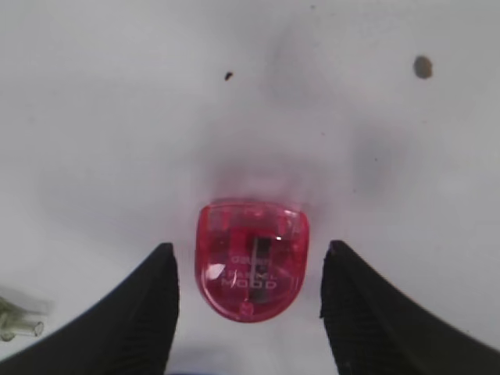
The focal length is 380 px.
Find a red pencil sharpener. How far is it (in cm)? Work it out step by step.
Position in the image: (251, 259)
Opposite edges: (246, 323), (255, 200)
Size in the image = √((255 - 246)² + (323 - 200)²) = 123 px
Real size ≈ 4.2 cm
Distance from the camera = focal length · real size / size in the image = 380 · 4.2 / 123 = 13.0 cm
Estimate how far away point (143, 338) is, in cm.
8.5
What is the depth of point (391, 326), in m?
0.07
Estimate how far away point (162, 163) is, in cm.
12.9
